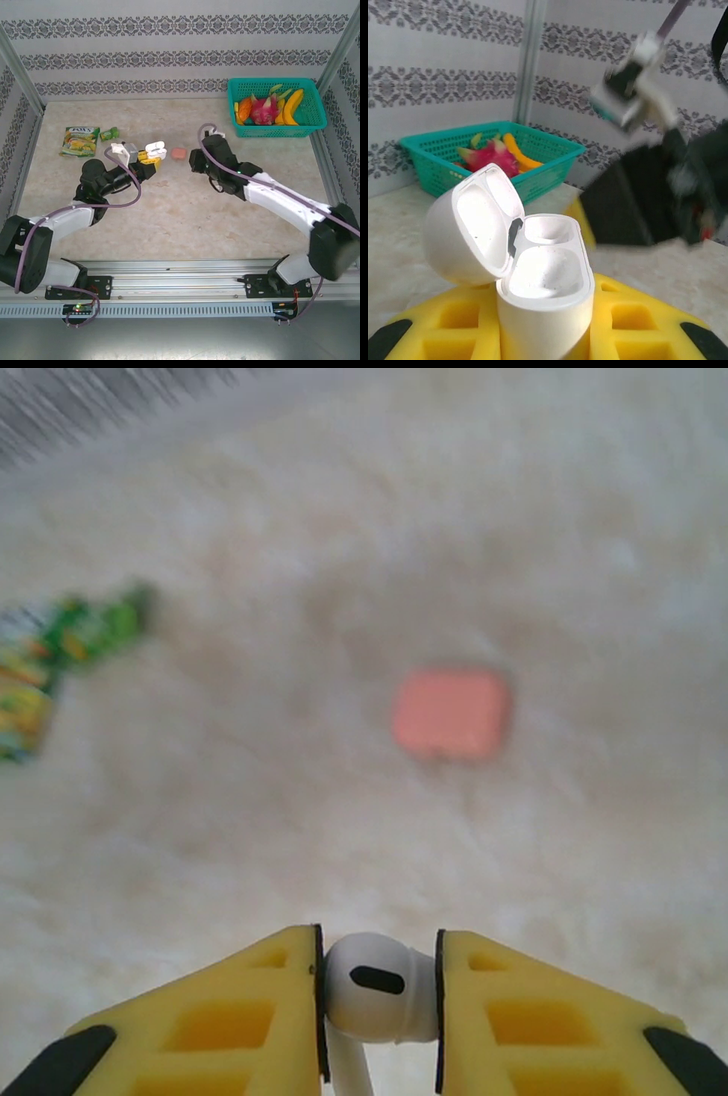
Query: In this picture, how far from the camera is the spot at (709,772)?
Options: 18.7 in | 5.2 in | 2.7 in | 9.8 in
Result: 9.8 in
Query: How far from the camera would you say the white earbud at (380,987) is?
Options: 1.0 in | 3.2 in | 1.8 in | 5.9 in
Result: 3.2 in
Query: What's the camera's distance to the spot at (90,446)?
Options: 22.1 in | 13.4 in
Result: 22.1 in
Query: Out of the spot at (656,623) and the spot at (209,410), which is closer in?
Options: the spot at (656,623) | the spot at (209,410)
Result: the spot at (656,623)
Query: Depth check: which is nearer the camera, the spot at (550,461) or the spot at (489,756)?
Options: the spot at (489,756) | the spot at (550,461)
Result: the spot at (489,756)
Query: Could you tell me how far apart the spot at (489,756) and the white earbud at (380,987) really are?
Options: 66.2 in | 33.8 in | 8.8 in | 17.3 in
Result: 8.8 in
Query: Camera distance of the spot at (302,894)?
Options: 20.5 in | 12.3 in | 34.3 in | 7.3 in
Result: 12.3 in
